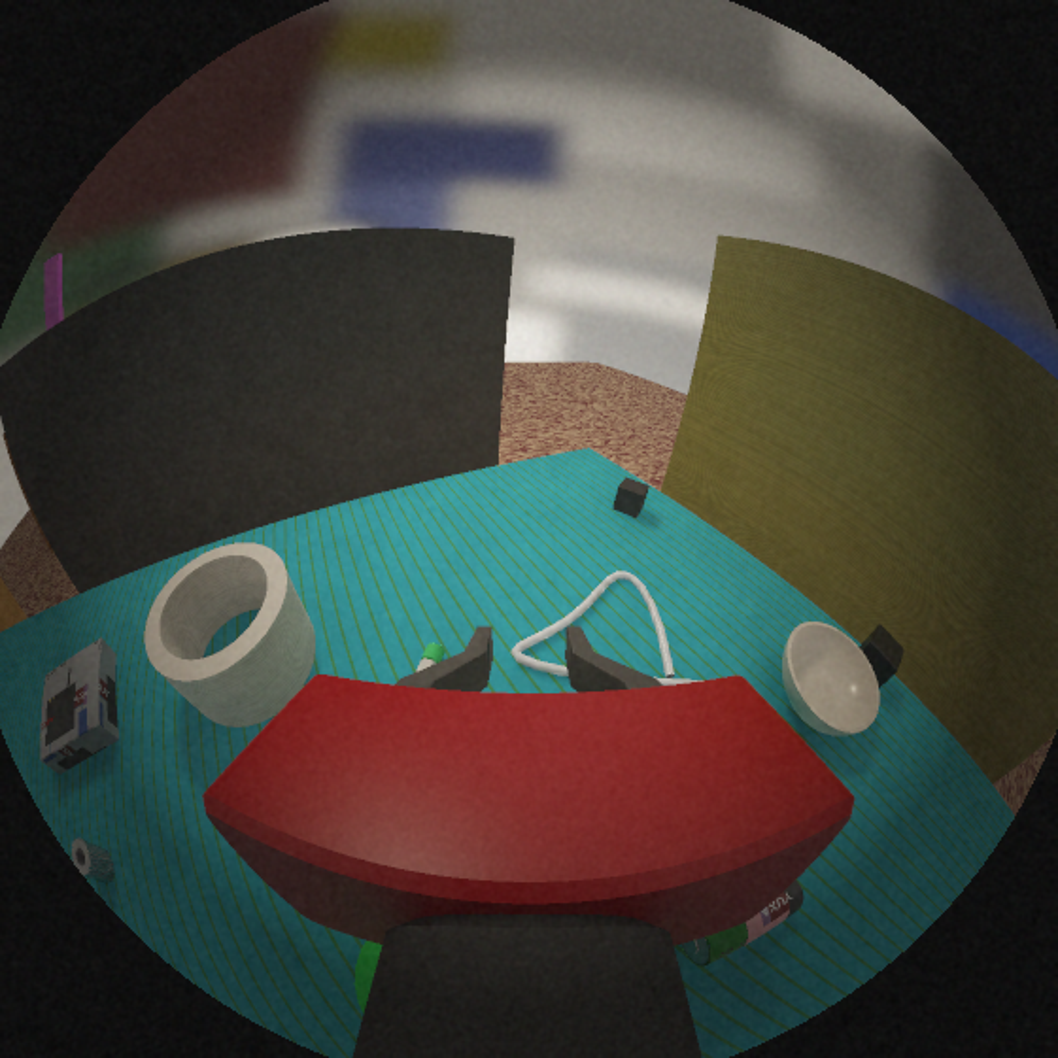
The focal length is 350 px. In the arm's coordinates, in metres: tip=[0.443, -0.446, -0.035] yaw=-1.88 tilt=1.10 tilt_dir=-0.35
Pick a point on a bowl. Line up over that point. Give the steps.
Bowl: pixel (830, 681)
Where the gripper would land, going straight down: (521, 693)
Offset right in the picture ≈ 0.216 m
Offset up in the picture ≈ -0.014 m (as if seen from straight overhead; perspective puts the point's pixel above the landing spot)
Picture right, in the arm's axes = (cos(yaw), sin(yaw)) = (cos(-1.88), sin(-1.88)) = (-0.304, -0.953)
Picture up, in the arm's axes = (-sin(yaw), cos(yaw)) = (0.953, -0.304)
Move = offset right · picture right + offset up · picture up = 0.216 · (-0.304, -0.953) + (-0.014) · (0.953, -0.304) = (-0.079, -0.202) m
Target = tip + move = (0.443, -0.446) + (-0.079, -0.202) = (0.364, -0.648) m
Length of the move = √((-0.079)² + (-0.202)²) = 0.217 m
Already lined up (within 0.02 m)? 0.217 ≥ 0.02, so no
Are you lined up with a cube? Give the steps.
Cube: pixel (630, 497)
Where the gripper would land, going straight down: (521, 693)
Offset right in the picture ≈ 0.094 m
Offset up in the picture ≈ 0.180 m
Picture right, in the arm's axes = (cos(yaw), sin(yaw)) = (cos(-1.88), sin(-1.88)) = (-0.304, -0.953)
Picture up, in the arm's axes = (-sin(yaw), cos(yaw)) = (0.953, -0.304)
Move = offset right · picture right + offset up · picture up = 0.094 · (-0.304, -0.953) + 0.180 · (0.953, -0.304) = (0.143, -0.144) m
Target = tip + move = (0.443, -0.446) + (0.143, -0.144) = (0.586, -0.590) m
Length of the move = √(0.143² + (-0.144)²) = 0.203 m
Lined up (within 0.02 m)? 0.203 ≥ 0.02, so no
